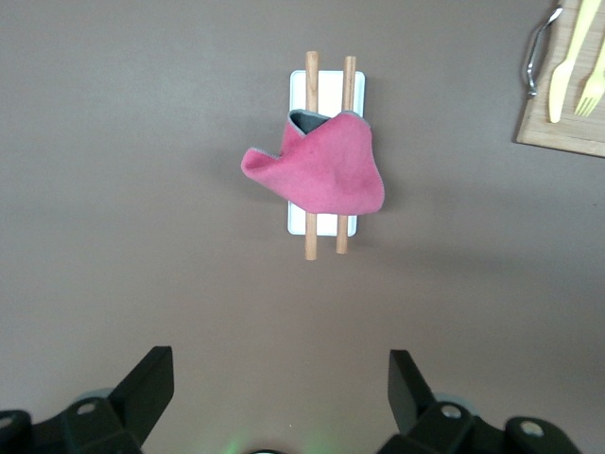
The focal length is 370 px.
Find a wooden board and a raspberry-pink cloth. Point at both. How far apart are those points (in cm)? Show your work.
Wooden board: pixel (579, 134), depth ~ 51.7 cm
Raspberry-pink cloth: pixel (324, 170), depth ~ 42.2 cm
Offset in the image plane ~ 37.4 cm
Depth offset = 51.7 - 42.2 = 9.5 cm
Distance = sqrt(offset in the image plane**2 + depth offset**2) = sqrt(37.4**2 + 9.5**2) = 38.6 cm
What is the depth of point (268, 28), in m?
0.517
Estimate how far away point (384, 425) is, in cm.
66.4
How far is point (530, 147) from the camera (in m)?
0.538
